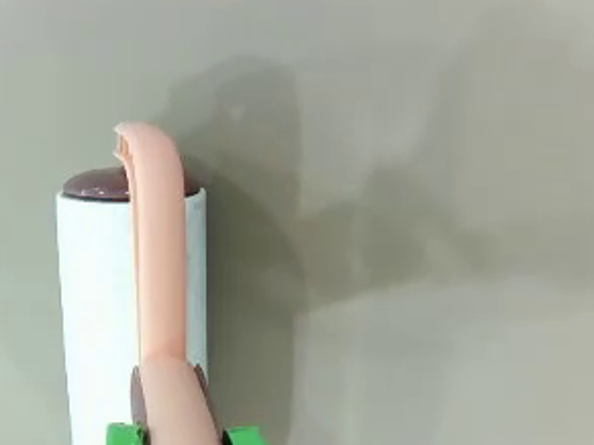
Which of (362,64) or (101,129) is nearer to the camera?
(362,64)

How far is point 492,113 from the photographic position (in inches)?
7.47

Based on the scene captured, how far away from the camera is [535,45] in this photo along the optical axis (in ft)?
0.596

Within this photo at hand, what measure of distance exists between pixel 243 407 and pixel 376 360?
0.166ft

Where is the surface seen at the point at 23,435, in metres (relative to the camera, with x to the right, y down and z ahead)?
(-0.115, 0.090, 0.287)

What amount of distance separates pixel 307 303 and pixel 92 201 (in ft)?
0.238

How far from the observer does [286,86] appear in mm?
212

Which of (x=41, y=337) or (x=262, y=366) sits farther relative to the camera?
(x=41, y=337)

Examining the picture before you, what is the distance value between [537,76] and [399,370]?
9.2 cm

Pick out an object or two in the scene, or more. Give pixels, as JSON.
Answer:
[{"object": "roll", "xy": [131, 341]}]

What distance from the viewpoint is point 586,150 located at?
18.1 cm

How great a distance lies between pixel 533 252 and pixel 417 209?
0.112 feet

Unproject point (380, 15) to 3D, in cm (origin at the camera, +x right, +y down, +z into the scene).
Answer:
(2.4, -5.7, 19.7)

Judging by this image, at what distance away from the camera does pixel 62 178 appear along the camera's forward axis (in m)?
0.252

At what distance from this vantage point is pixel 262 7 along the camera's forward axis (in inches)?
8.28

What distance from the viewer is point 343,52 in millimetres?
203

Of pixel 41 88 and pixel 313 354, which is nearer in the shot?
pixel 313 354

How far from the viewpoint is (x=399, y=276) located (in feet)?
0.684
